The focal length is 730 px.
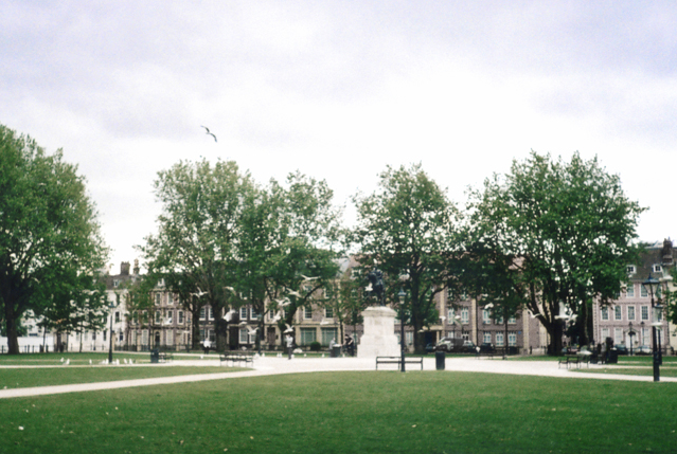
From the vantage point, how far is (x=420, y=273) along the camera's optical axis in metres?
63.2

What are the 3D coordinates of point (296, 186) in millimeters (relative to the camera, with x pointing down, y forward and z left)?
(-3560, 64112, 3763)

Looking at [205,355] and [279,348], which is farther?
[279,348]

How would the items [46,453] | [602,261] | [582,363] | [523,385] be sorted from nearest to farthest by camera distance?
1. [46,453]
2. [523,385]
3. [582,363]
4. [602,261]

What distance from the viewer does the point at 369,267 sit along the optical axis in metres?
65.2

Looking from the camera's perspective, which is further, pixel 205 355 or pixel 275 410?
pixel 205 355

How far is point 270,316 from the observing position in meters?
67.7

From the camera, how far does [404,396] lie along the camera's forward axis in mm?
17891

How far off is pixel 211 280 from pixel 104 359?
61.2 feet

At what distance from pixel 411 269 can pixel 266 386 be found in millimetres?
42750

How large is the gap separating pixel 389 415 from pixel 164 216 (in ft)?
170

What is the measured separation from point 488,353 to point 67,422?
57505 millimetres

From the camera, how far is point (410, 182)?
63.3 metres

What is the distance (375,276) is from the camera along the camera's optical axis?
152 feet

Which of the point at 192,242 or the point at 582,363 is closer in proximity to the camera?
the point at 582,363

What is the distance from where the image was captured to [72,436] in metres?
10.7

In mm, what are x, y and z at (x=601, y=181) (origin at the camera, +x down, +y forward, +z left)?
(-3455, 55765, -19928)

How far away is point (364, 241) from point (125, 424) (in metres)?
53.1

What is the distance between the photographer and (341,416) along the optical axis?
44.4 feet

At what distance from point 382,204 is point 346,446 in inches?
2133

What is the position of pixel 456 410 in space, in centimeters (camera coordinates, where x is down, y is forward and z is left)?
(370, 1469, -237)

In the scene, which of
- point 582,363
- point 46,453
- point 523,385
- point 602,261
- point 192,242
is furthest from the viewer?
point 192,242

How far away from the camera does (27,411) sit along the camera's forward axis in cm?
1403
